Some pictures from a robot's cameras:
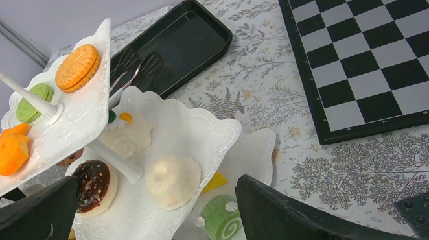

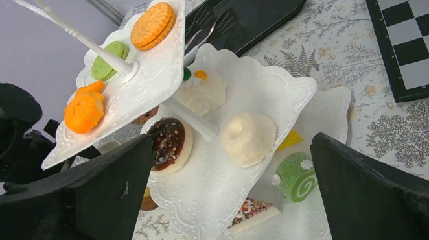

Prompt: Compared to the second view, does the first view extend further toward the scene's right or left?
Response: Right

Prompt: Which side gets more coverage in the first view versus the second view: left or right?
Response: Right

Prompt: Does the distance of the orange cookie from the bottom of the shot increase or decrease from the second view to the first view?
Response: Decrease

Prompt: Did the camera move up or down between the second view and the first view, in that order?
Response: Up

